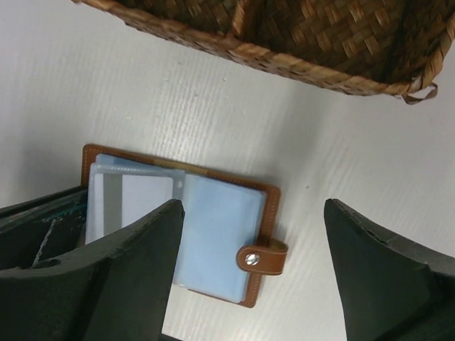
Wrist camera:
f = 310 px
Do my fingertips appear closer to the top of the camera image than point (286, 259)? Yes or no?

Yes.

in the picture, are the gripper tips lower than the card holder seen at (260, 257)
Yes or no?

No.

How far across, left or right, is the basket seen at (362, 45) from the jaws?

Should be 7.4 cm to the right.

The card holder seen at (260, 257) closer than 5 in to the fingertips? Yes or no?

yes

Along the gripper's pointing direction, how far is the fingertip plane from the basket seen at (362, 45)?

11.9 cm forward.

